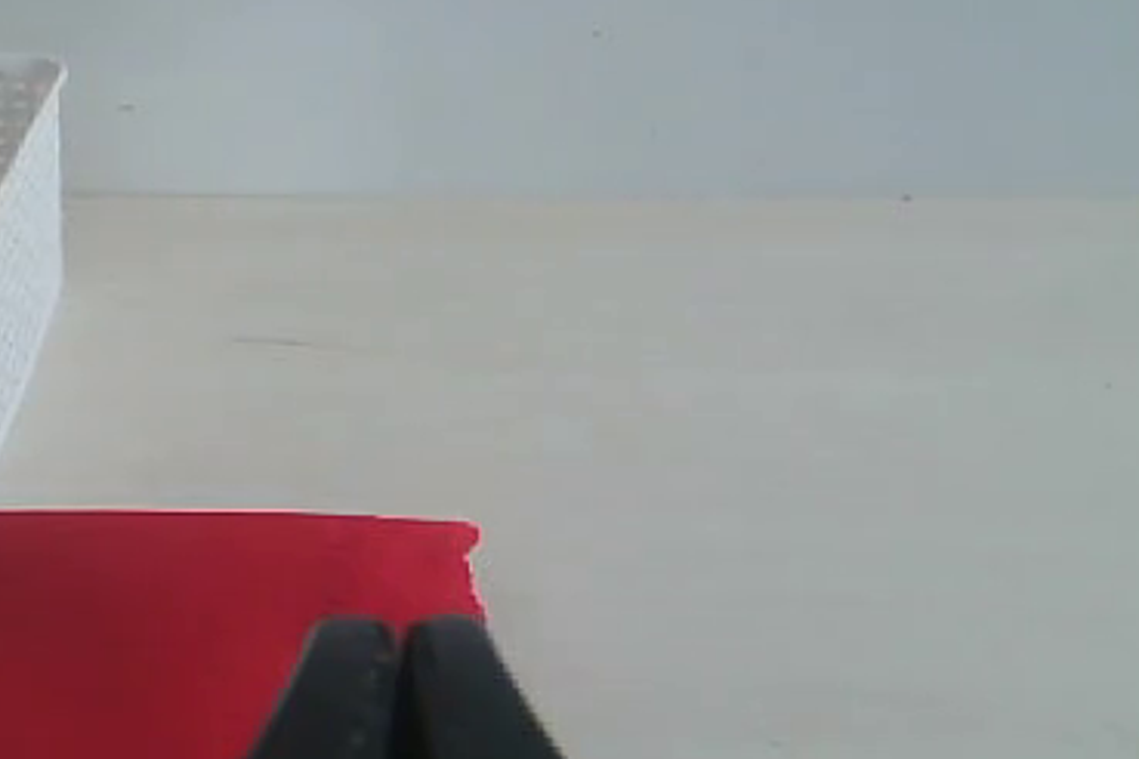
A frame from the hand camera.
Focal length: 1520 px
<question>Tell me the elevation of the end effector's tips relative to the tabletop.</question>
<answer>20.5cm.</answer>
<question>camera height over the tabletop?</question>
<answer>29.2cm.</answer>
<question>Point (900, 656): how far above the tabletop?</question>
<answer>0.0cm.</answer>
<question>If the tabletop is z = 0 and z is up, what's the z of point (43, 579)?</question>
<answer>1.6cm.</answer>
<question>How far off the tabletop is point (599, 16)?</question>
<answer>8.8cm.</answer>
